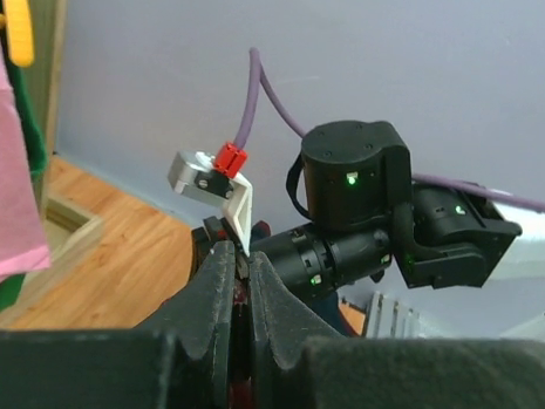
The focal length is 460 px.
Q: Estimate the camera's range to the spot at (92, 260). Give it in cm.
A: 69.7
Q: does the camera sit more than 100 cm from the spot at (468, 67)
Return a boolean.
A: False
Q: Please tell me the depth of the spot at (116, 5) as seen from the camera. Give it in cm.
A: 74.4
